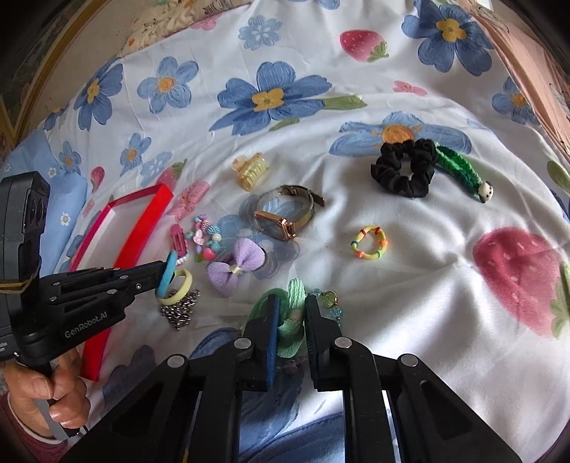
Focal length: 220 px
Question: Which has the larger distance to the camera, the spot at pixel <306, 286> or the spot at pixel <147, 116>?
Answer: the spot at pixel <147, 116>

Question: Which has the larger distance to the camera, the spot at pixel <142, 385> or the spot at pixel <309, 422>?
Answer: the spot at pixel <309, 422>

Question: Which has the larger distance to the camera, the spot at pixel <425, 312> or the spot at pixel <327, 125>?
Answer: the spot at pixel <327, 125>

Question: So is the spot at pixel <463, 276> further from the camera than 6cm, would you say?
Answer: yep

